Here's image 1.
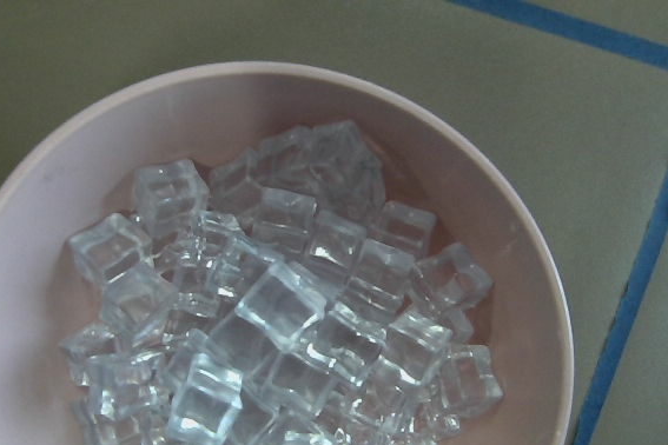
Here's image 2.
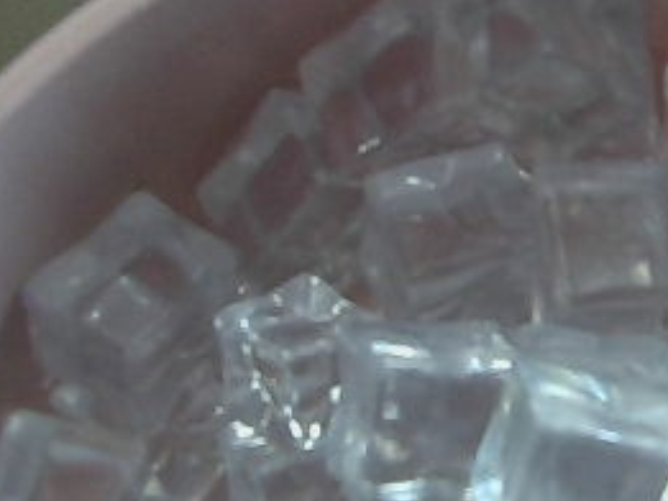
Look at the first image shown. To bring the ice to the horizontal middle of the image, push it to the right.
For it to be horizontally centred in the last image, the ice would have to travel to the left.
